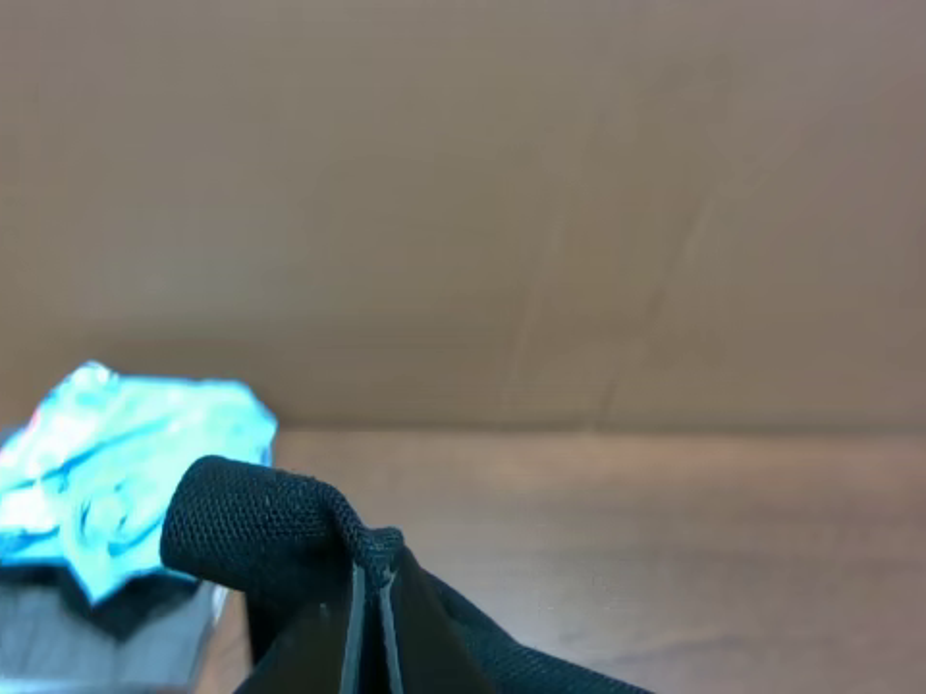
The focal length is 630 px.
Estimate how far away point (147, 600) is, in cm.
54.1
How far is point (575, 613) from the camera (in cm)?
63.6
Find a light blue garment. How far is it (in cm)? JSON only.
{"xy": [87, 471], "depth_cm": 53.3}
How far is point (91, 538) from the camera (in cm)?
50.1
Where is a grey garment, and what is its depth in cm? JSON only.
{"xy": [6, 633], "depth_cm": 52.3}
